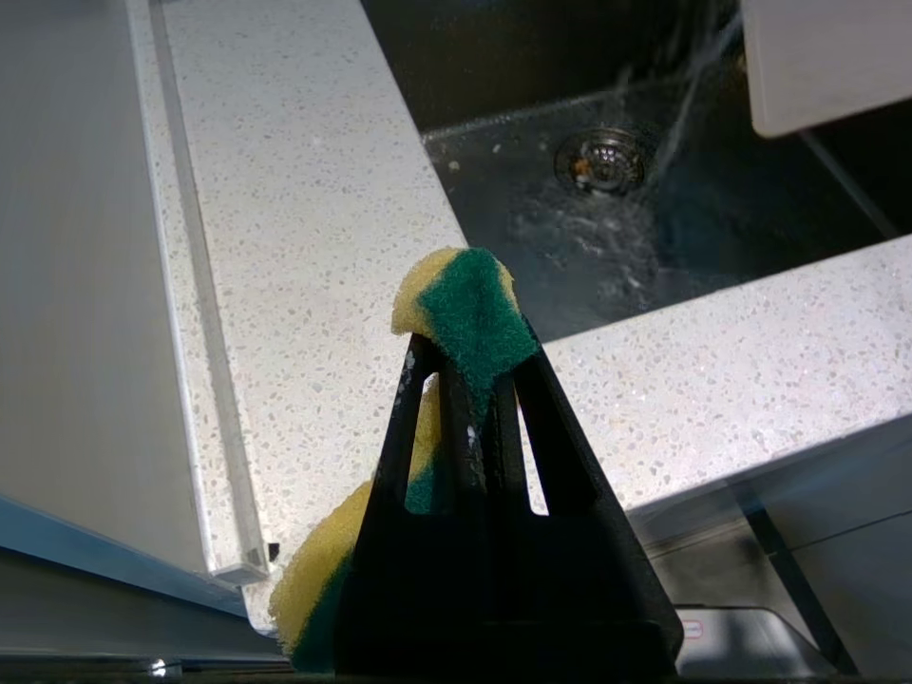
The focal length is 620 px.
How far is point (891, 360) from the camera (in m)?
0.349
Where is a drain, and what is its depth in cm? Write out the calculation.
Location: (598, 158)
Edge pixels: (555, 161), (642, 161)
Span in pixels = 642 - 555 = 87 px
True span ~ 9.7 cm
Depth = focal length * true span / span in pixels = 620 * 9.7 / 87 = 69.1 cm
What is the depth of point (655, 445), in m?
0.329
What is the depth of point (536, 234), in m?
0.644
